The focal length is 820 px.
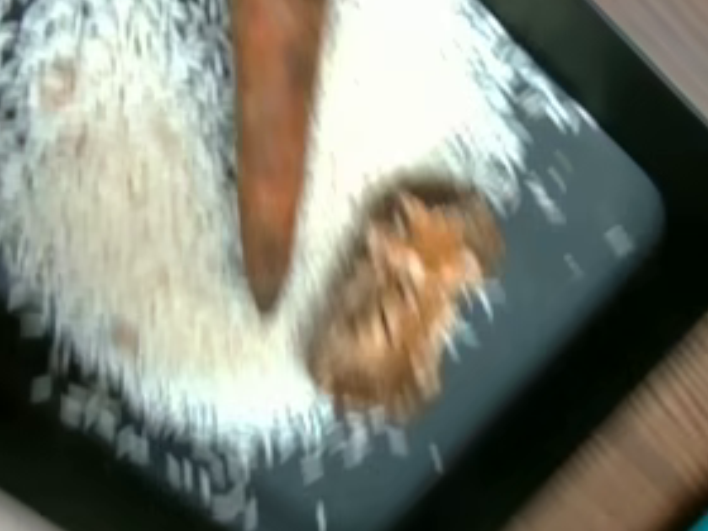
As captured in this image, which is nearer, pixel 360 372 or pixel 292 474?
pixel 360 372

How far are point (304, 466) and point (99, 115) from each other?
0.385ft

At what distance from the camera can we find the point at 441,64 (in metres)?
0.228

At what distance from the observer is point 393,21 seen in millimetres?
224

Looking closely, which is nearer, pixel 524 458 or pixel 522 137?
pixel 522 137

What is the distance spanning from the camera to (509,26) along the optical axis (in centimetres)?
23.0

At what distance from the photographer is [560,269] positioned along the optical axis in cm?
24.5

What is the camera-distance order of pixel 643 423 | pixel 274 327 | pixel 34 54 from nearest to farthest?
pixel 34 54
pixel 274 327
pixel 643 423

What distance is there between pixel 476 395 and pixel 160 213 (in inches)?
4.25

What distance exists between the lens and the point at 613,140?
0.782 ft

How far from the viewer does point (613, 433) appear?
262mm

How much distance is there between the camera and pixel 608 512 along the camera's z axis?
267 mm

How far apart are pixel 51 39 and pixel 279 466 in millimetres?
136

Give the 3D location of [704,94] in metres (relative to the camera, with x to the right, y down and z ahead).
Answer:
(0.103, -0.050, 0.240)

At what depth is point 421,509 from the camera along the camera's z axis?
25.8cm

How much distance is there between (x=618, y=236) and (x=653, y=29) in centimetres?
5.9

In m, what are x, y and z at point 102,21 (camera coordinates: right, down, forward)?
(-0.065, -0.063, 0.220)

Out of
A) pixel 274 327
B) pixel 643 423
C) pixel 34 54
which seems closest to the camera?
pixel 34 54

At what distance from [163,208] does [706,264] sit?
0.163 m

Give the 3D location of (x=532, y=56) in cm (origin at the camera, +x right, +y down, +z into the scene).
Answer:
(5.0, -5.8, 23.1)

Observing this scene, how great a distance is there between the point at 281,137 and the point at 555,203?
0.083 m

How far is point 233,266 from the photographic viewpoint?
23.6 cm
